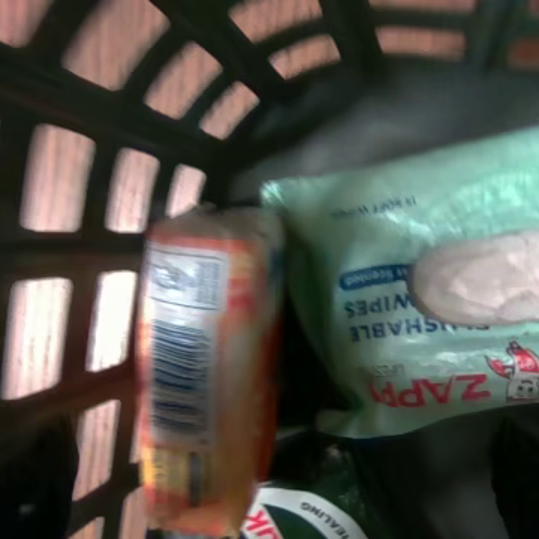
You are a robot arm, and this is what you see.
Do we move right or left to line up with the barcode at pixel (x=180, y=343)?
Left.

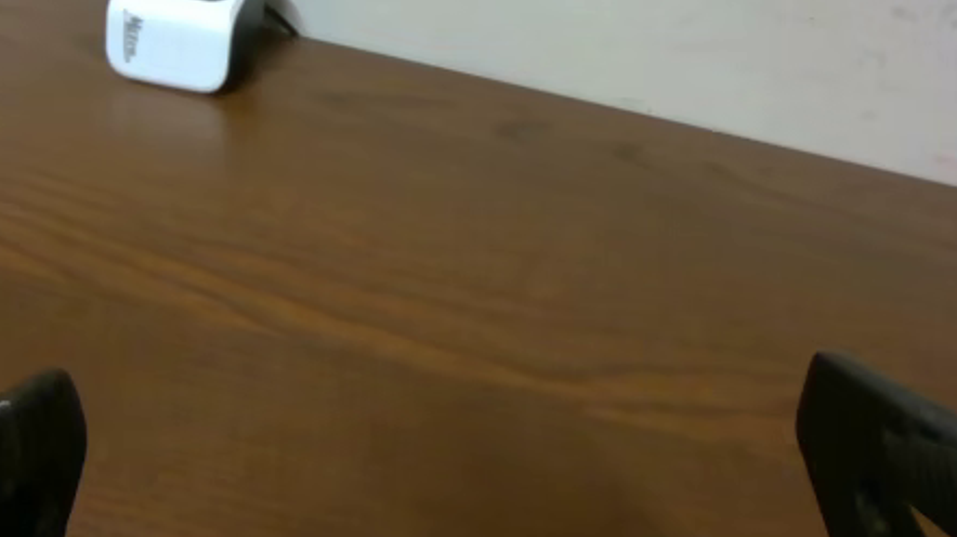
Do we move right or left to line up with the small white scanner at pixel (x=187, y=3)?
Left.

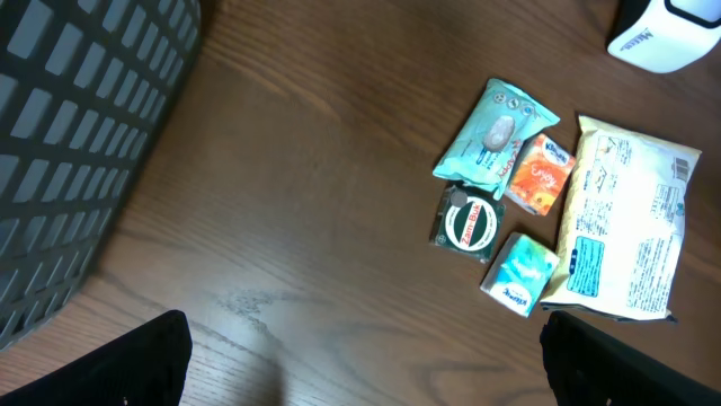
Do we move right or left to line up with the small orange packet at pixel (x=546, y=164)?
Right.

